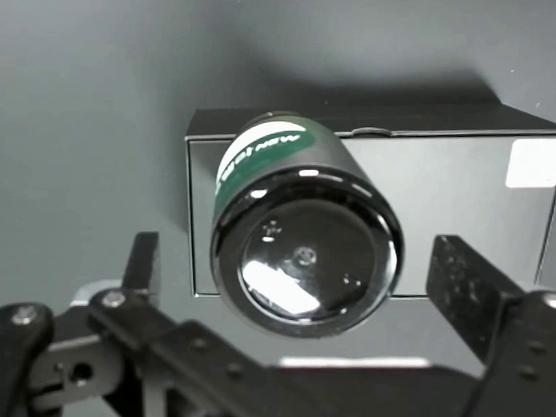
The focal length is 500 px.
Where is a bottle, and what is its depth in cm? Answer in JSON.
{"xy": [306, 238], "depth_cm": 15.9}
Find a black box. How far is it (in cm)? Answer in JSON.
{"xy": [464, 163], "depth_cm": 26.5}
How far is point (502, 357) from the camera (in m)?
0.089
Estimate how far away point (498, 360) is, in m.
0.088
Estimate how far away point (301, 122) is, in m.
0.209
